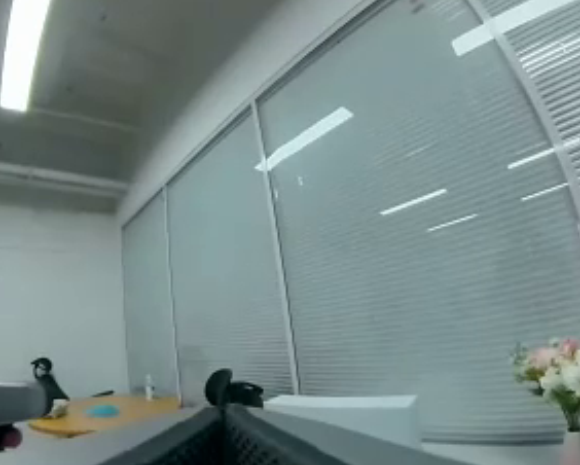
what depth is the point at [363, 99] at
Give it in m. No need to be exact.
Estimated at 1.31 meters.
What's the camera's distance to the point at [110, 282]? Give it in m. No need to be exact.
Its depth is about 2.92 meters.
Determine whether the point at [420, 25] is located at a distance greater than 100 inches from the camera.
no
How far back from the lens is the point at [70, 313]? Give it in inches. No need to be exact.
That's 101 inches.
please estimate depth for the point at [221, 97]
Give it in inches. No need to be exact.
I'd estimate 79 inches.
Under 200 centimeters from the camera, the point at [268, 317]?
yes
